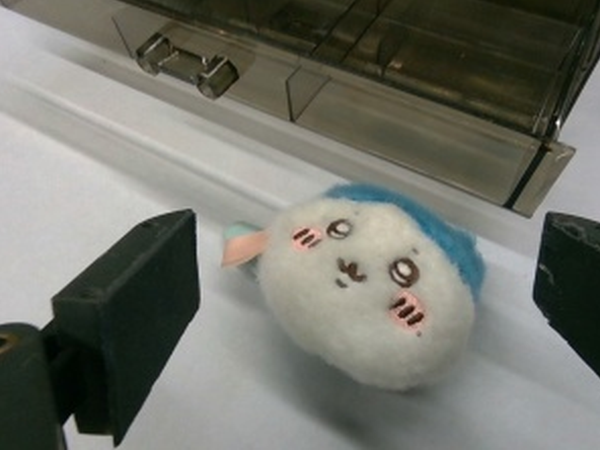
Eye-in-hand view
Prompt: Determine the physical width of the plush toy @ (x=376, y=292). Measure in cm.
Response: approx. 5.9 centimetres

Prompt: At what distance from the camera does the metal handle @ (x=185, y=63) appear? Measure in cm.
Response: approx. 14.1 centimetres

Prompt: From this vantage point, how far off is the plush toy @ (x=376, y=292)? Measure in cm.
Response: approx. 10.7 centimetres

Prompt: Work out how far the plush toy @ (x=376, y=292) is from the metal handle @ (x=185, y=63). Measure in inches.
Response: approx. 3.7 inches

